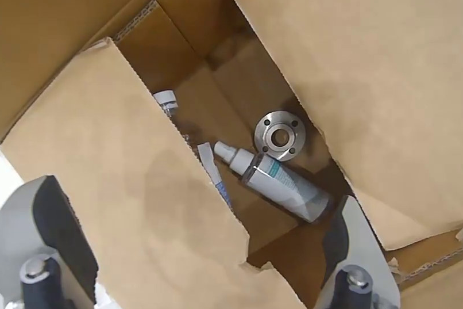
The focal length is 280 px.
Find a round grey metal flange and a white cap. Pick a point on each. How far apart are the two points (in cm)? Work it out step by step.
Round grey metal flange: pixel (280, 136), depth ≈ 29.3 cm
White cap: pixel (226, 152), depth ≈ 30.2 cm
Difference in the image plane ≈ 5.9 cm
Depth difference = 30.2 − 29.3 = 0.9 cm
Distance = √(difference in the image plane² + depth difference²) = √(5.9² + 0.9²) = 6.0 cm
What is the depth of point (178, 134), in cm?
17.1
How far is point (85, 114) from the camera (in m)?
0.18
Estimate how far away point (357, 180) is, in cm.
20.3
